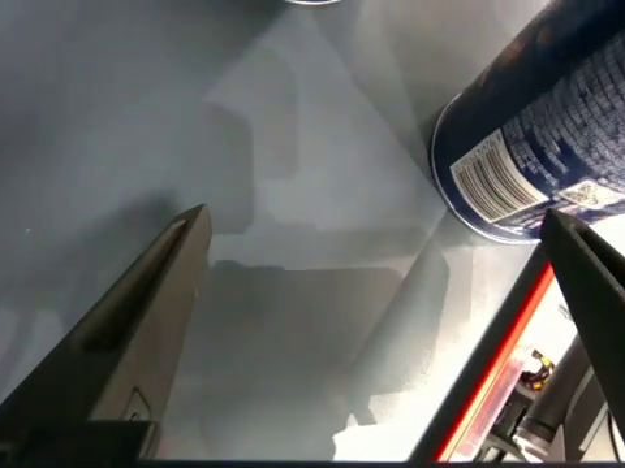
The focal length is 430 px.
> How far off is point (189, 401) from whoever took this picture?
13.8 centimeters
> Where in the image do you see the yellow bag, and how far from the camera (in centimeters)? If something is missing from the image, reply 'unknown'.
unknown
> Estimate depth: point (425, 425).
14.2 centimeters
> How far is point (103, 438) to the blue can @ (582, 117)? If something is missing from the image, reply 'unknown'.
11.8 centimeters
